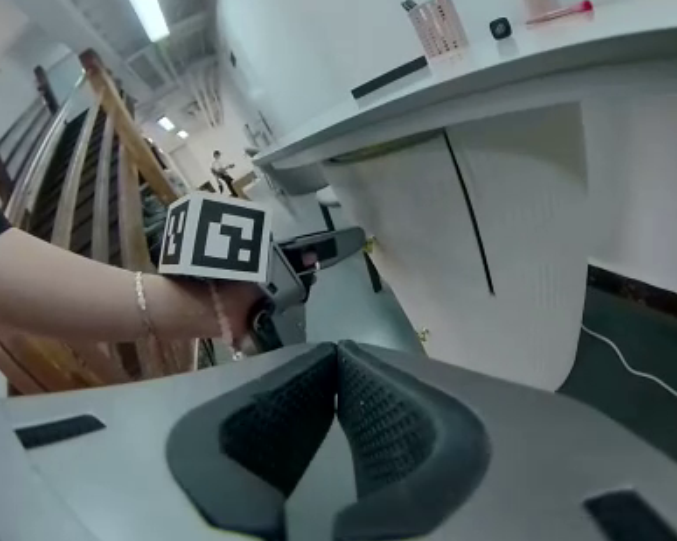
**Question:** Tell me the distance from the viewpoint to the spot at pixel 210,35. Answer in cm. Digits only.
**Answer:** 234.1

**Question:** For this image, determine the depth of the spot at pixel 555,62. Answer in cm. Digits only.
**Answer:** 5.7

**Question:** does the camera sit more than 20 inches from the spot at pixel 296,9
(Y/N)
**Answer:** Y

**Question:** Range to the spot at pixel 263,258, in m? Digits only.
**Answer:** 0.213

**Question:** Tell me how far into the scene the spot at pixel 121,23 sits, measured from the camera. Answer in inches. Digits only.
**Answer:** 56.3

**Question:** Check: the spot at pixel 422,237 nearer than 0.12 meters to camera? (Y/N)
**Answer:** N

